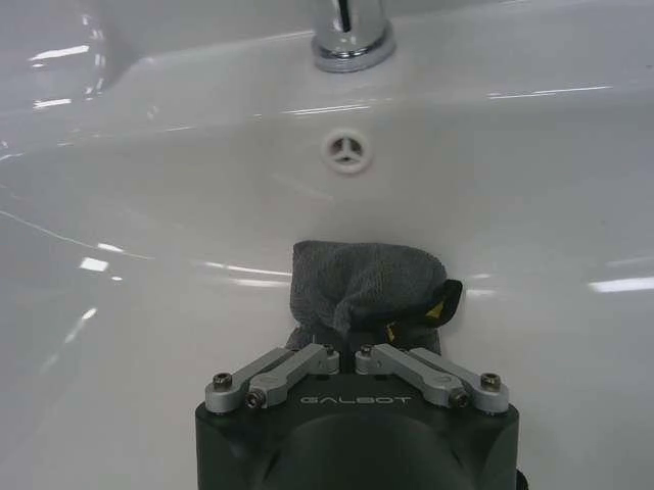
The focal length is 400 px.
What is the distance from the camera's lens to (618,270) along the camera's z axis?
20.9 cm

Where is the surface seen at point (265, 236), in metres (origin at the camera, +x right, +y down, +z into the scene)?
(-0.036, -0.007, 0.256)

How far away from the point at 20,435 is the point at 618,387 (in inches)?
14.26

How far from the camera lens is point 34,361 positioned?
283 mm

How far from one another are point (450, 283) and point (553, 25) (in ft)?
0.485

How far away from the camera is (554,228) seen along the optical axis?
8.33 inches

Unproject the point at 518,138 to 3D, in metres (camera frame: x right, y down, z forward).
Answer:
(0.096, -0.054, 0.192)

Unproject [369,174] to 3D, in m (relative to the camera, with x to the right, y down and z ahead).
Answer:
(0.026, -0.040, 0.217)

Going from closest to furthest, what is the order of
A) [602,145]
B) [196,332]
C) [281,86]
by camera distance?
[602,145]
[281,86]
[196,332]

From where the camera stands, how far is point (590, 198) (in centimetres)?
19.9

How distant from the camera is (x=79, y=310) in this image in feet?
0.951

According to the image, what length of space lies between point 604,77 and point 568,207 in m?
0.063

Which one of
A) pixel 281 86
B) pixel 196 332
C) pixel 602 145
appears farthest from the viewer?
pixel 196 332

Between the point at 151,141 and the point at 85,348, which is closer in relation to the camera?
the point at 151,141

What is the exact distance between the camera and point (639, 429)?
0.185 m

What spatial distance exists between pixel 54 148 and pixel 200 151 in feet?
0.355

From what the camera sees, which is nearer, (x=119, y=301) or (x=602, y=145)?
(x=602, y=145)

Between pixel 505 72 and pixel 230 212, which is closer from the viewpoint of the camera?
pixel 505 72

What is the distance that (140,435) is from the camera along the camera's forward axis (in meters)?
0.247

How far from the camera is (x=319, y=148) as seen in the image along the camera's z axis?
8.45 inches

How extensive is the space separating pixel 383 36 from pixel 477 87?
58 millimetres

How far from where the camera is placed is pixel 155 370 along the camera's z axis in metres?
0.265

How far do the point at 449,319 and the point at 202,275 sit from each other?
0.539 ft
